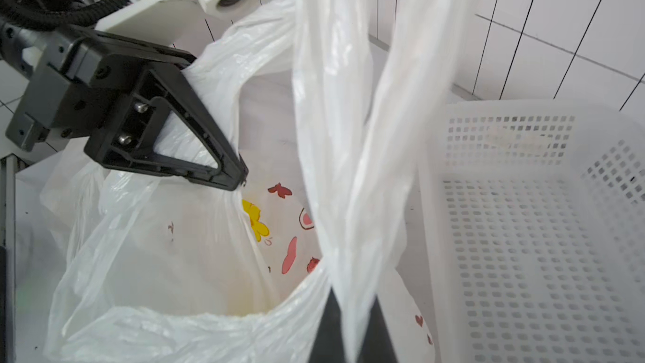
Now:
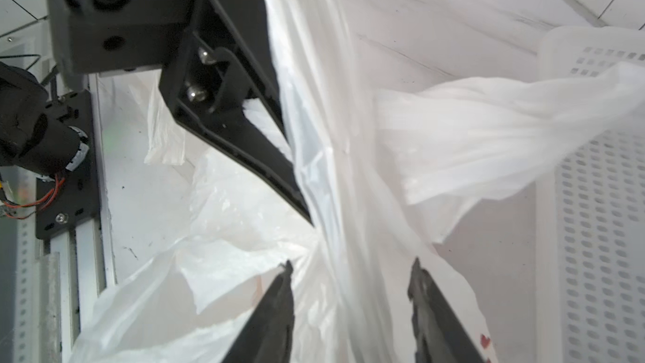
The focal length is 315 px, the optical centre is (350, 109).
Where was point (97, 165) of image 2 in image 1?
[6, 328]
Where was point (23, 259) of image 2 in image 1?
out of view
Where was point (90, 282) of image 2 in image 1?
out of view
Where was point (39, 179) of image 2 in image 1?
out of view
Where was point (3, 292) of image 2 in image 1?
out of view
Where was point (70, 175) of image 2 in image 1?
out of view
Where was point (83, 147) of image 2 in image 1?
out of view
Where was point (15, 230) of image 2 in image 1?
out of view
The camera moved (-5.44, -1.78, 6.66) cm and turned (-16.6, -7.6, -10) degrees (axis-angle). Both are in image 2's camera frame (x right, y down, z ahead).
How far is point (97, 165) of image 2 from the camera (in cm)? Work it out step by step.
In image 1: (6, 328)
Lens distortion: small, but non-square pixels can throw off triangulation
Depth ≈ 41.5 cm
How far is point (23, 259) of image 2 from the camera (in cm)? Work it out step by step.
In image 1: out of view, so can't triangulate
Depth ≈ 36.2 cm
